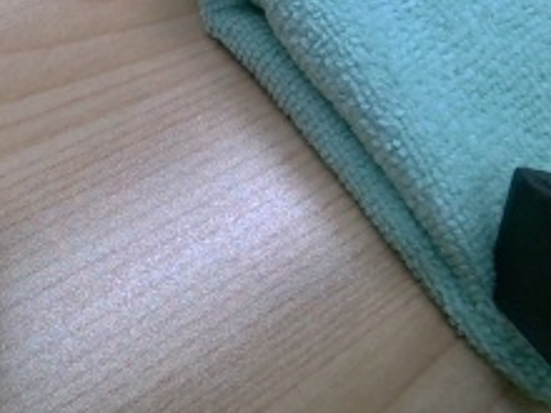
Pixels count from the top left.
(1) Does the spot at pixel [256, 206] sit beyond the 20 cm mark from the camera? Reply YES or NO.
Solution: NO
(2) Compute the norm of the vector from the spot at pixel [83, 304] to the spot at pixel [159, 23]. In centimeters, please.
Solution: Roughly 6.5 cm
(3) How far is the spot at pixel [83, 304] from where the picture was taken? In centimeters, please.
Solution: Roughly 9.2 cm
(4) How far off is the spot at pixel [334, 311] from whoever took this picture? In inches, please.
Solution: Roughly 4.0 in
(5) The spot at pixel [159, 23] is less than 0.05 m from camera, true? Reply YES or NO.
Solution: NO
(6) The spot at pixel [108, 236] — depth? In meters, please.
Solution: Roughly 0.098 m
